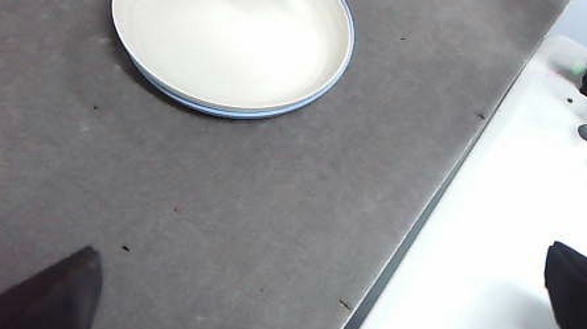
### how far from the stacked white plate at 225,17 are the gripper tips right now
Approximately 448 millimetres.

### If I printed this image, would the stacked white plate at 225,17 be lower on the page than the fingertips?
No.

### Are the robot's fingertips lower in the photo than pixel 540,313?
No.

